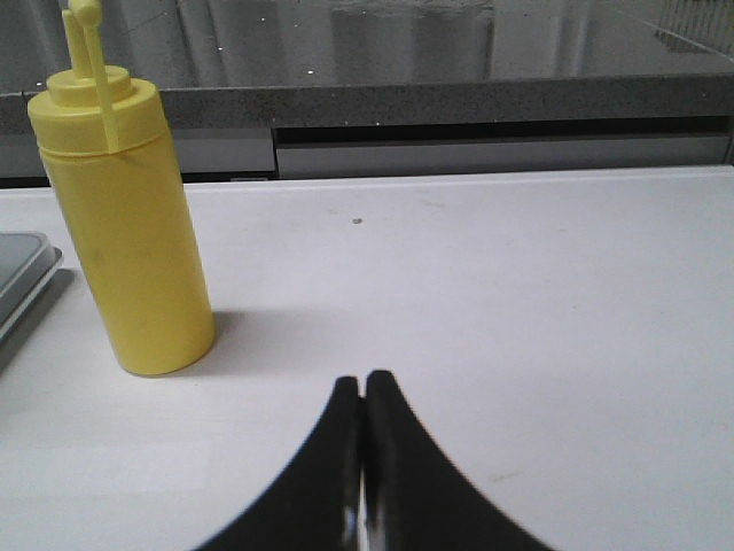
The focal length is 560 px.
- Looking at the gripper, is the bottle off to its left or its right?
= left
- Depth to the bottle, please. Give it in cm. Just the number.
= 29
